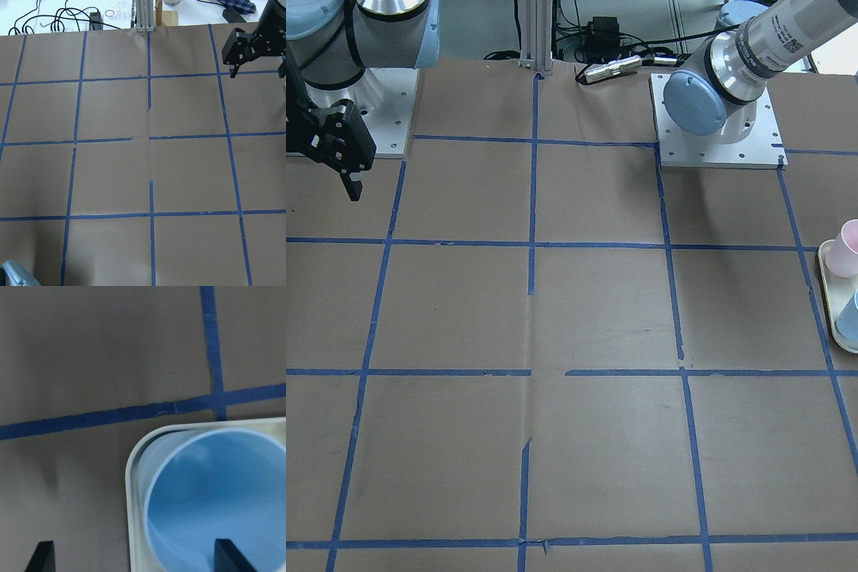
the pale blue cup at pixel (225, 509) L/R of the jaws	right
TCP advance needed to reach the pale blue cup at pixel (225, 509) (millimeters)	28
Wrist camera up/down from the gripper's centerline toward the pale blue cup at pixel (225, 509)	up
